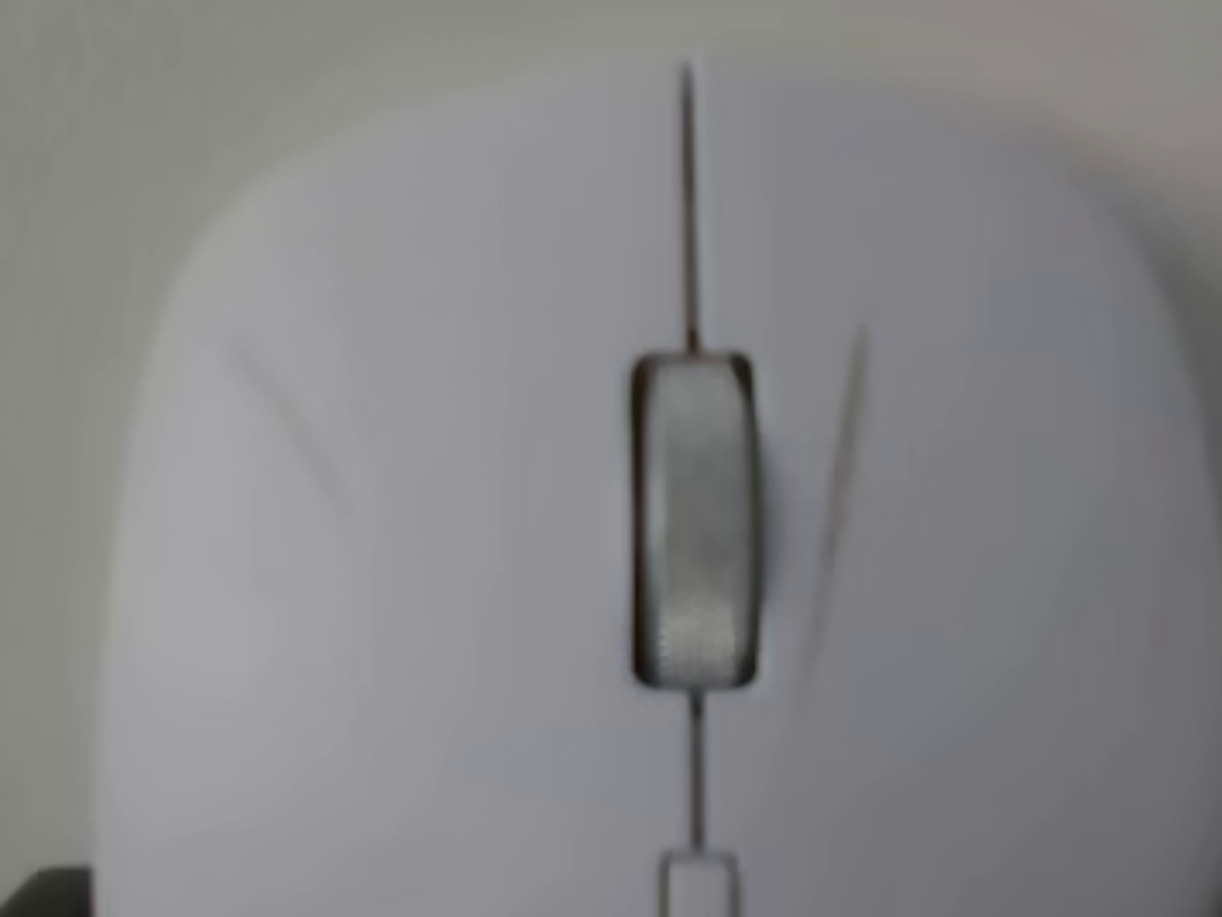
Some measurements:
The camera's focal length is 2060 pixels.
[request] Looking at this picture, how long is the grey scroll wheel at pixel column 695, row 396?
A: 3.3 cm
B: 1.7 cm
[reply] B: 1.7 cm
